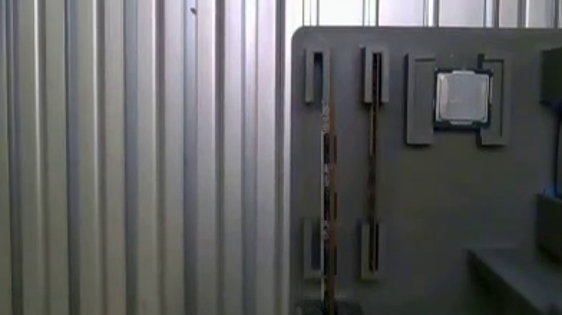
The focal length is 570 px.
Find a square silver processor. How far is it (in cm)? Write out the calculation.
Location: (463, 90)
Endpoints: (462, 70), (462, 125)
Size in the image = 125 - 70 = 55 px
Physical size ≈ 3.4 cm
Depth = focal length · physical size / size in the image = 570 · 3.4 / 55 = 35.2 cm
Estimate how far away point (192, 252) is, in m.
0.379
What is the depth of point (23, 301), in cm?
38.4
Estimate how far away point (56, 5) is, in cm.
37.1
